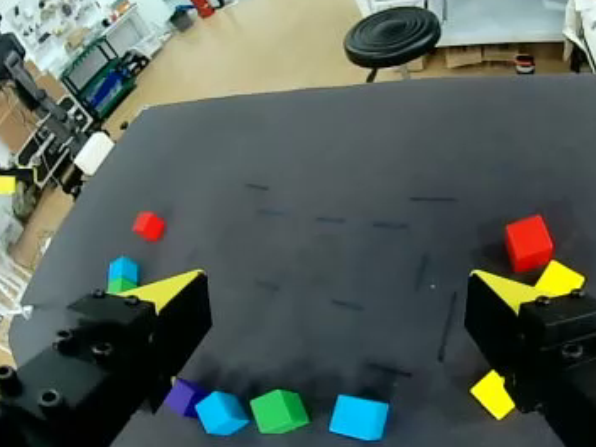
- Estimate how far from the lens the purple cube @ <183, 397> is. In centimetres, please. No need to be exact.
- 29 cm
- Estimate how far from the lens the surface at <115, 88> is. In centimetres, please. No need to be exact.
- 369 cm
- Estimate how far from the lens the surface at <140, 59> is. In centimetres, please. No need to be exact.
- 404 cm
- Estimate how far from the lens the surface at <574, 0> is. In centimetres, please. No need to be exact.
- 68 cm
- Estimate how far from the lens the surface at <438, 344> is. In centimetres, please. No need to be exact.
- 25 cm
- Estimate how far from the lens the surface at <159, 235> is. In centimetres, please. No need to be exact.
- 49 cm
